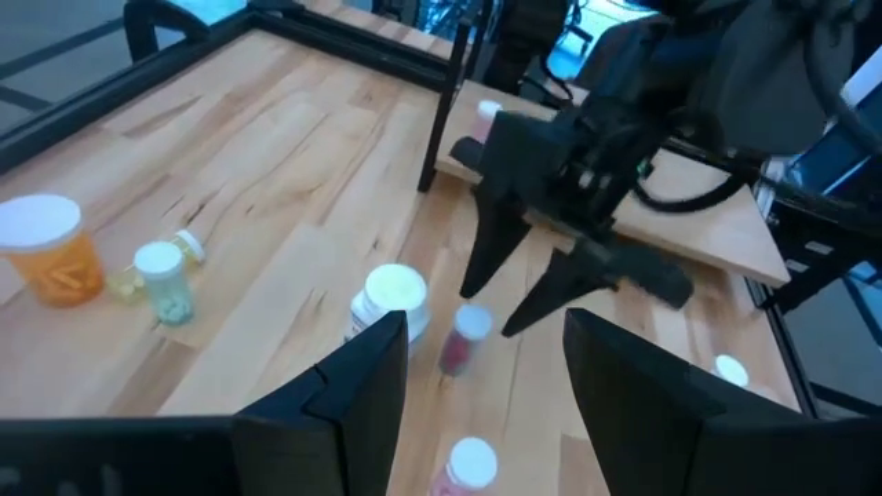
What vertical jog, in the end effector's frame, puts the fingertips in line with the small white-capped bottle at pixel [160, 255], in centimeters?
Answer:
4.1 cm down
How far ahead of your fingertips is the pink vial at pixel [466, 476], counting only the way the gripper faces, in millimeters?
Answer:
roughly 85 mm
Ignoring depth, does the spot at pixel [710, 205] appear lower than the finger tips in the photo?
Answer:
no
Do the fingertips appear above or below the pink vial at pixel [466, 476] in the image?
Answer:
above
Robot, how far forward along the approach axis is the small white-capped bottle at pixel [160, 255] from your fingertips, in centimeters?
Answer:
roughly 16.4 cm
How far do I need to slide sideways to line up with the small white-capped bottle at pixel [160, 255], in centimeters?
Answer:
19.0 cm to the left
